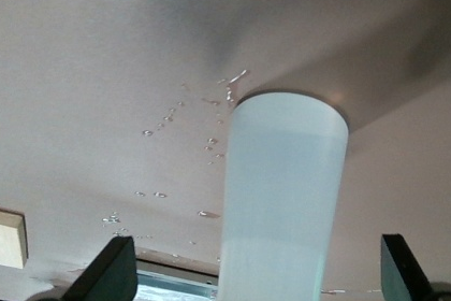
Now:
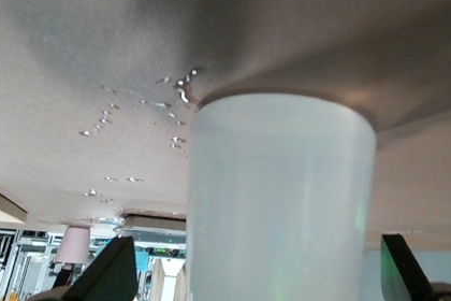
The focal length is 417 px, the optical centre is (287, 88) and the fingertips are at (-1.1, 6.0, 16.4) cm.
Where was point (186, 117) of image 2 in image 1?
[225, 115]
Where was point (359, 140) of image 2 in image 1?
[339, 138]
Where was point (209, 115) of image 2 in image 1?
[244, 112]
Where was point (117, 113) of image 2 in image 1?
[179, 110]
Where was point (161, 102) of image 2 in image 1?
[213, 100]
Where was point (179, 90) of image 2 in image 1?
[228, 89]
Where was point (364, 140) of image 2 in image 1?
[342, 139]
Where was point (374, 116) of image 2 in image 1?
[347, 116]
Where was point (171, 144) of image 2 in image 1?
[205, 146]
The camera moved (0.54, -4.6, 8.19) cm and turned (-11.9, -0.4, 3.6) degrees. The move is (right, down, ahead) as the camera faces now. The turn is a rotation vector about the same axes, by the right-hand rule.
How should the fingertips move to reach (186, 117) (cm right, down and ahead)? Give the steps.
Match in image 1: (225, 115)
Lens distortion: small
Without the rotation = (225, 115) rotated by (11.9, 0.4, -3.6) degrees = (227, 32)
Parallax in y = 32 - 117 = -85 px
Pixels from centre = 32 - 88 = -56 px
Depth = (focal length * move down - pixels from centre * move ahead) / parallax = (417 * (-4.6) - (-56) * 8.19) / (-85) = (-1918.2 - (-458.64)) / (-85) = -1459.56 / (-85) = 17.2 cm
Right of the camera = (x - centre x) * depth / focal length = (186 - 287) * 17.2 / 417 = -4.2 cm
Down from the camera = (y - centre y) * depth / focal length = (117 - 88) * 17.2 / 417 = 1.2 cm
From the fingertips = (right, down, depth) - fingertips = (-4.2, 1.2, 17.2) - (-1.1, 6.0, 16.4) = (-3.1, -4.8, 0.8) cm
Between the fingers? no
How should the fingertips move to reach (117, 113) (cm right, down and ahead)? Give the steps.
Match in image 1: (179, 110)
Lens distortion: small
Without the rotation = (179, 110) rotated by (11.9, 0.4, -3.6) degrees = (180, 30)
Parallax in y = 30 - 113 = -83 px
Pixels from centre = 30 - 88 = -58 px
Depth = (focal length * move down - pixels from centre * move ahead) / parallax = (417 * (-4.6) - (-58) * 8.19) / (-83) = (-1918.2 - (-475.02)) / (-83) = -1443.18 / (-83) = 17.4 cm
Right of the camera = (x - centre x) * depth / focal length = (117 - 287) * 17.4 / 417 = -7.1 cm
Down from the camera = (y - centre y) * depth / focal length = (113 - 88) * 17.4 / 417 = 1.0 cm
From the fingertips = (right, down, depth) - fingertips = (-7.1, 1.0, 17.4) - (-1.1, 6.0, 16.4) = (-6.0, -5.0, 1.0) cm
Between the fingers? no
